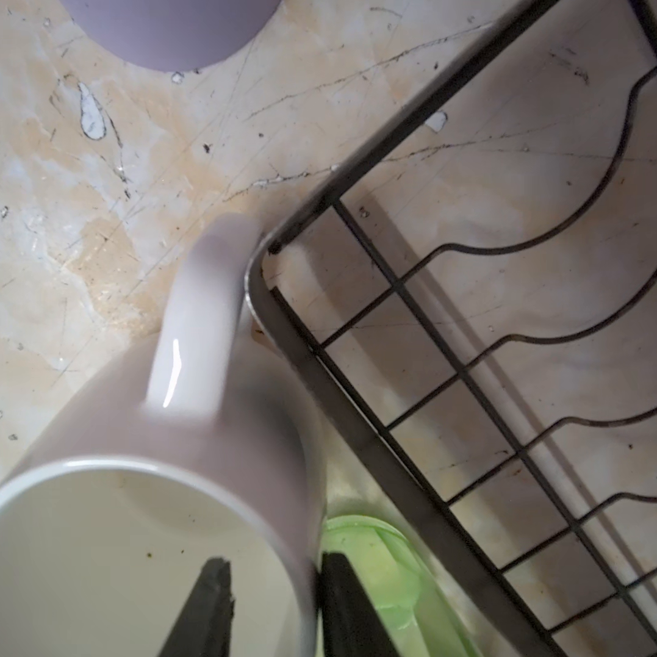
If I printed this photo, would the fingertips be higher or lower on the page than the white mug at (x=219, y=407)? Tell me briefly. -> In the photo, the fingertips appear lower than the white mug at (x=219, y=407).
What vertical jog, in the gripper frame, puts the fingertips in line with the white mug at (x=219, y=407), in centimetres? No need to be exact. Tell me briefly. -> Move 4 cm up.
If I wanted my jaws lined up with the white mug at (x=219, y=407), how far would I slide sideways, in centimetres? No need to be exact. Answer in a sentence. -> The lateral shift required before the jaws line up with the white mug at (x=219, y=407) is 1 cm left.
